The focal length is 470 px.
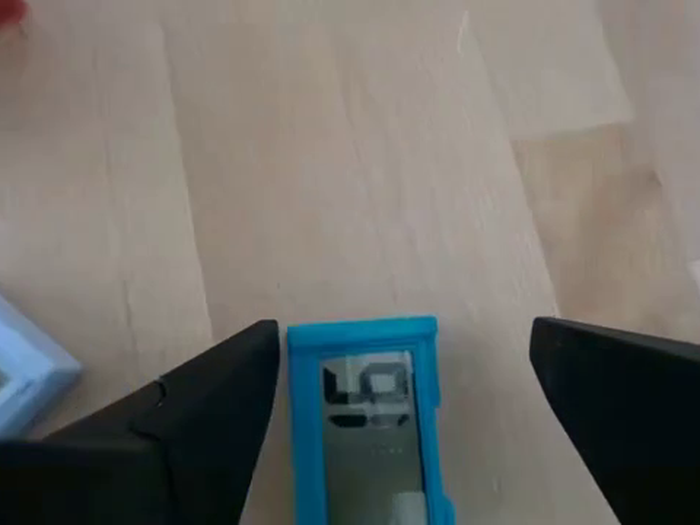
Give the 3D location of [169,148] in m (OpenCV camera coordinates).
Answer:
(-0.047, -0.030, 0.125)

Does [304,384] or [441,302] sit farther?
[441,302]

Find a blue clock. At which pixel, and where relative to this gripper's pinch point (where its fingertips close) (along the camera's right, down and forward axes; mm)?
(368, 420), offset (-10, 17, -3)

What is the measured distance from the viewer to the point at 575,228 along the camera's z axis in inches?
5.47

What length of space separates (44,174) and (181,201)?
0.109ft

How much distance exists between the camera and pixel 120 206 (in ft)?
0.395

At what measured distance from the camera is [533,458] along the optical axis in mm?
123

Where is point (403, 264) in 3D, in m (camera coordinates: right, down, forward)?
(0.014, 0.001, 0.128)

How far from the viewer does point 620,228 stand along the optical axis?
141mm

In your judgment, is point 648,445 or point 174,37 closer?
point 648,445

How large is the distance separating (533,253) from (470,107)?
4.8cm

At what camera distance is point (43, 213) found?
0.384 ft

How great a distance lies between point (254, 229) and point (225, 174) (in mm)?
17

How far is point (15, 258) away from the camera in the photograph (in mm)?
114

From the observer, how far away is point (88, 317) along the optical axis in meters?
0.114

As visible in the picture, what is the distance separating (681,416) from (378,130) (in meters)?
0.101

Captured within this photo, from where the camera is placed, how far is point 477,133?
0.461 ft
